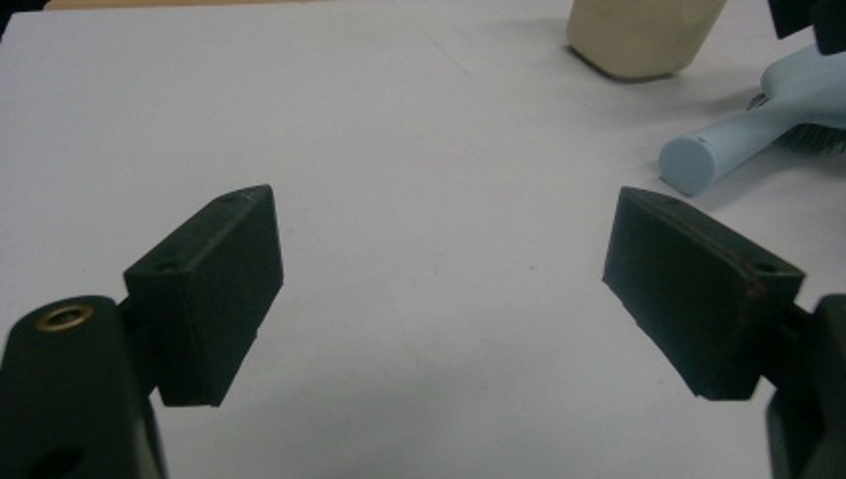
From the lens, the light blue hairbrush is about 25.4cm away.
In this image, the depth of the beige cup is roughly 29.6cm.
